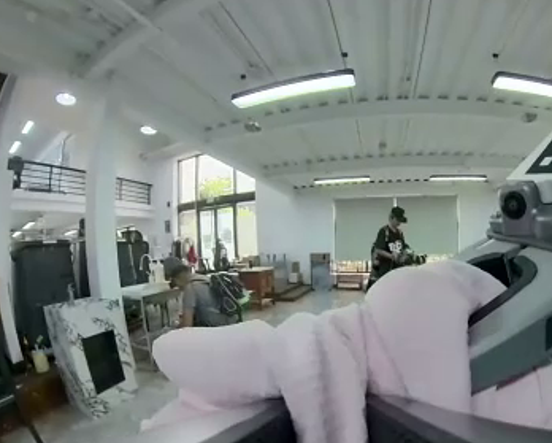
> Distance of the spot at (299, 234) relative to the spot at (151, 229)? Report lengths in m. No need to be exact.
3.74 metres
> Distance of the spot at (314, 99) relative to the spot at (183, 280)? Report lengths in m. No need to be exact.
2.45 metres
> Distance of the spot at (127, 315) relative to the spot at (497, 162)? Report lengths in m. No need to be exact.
6.19 metres
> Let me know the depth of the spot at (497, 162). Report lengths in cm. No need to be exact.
340 centimetres
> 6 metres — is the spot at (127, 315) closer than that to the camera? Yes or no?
yes
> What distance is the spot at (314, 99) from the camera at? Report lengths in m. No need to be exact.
2.83 metres
